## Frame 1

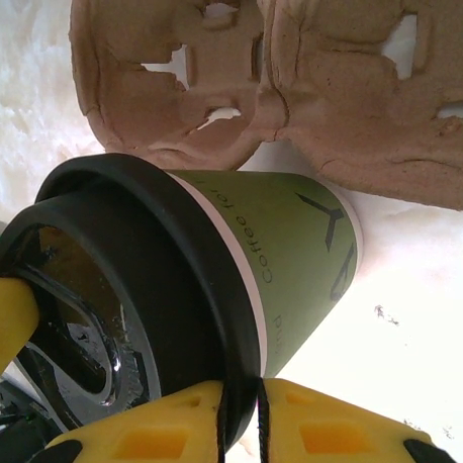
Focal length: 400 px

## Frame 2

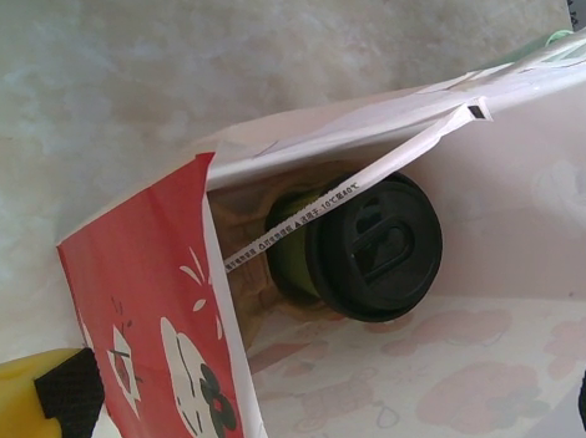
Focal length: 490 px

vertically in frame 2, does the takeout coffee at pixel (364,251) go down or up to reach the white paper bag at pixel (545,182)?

Up

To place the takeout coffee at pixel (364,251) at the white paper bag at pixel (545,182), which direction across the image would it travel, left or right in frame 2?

Right

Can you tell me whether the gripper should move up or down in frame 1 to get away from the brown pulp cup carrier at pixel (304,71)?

Down

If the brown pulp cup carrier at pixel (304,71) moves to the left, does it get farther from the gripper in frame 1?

Nope

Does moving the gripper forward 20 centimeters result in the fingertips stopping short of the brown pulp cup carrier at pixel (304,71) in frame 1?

Nope

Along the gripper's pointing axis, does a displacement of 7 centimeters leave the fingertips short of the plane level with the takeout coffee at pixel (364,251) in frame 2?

Yep

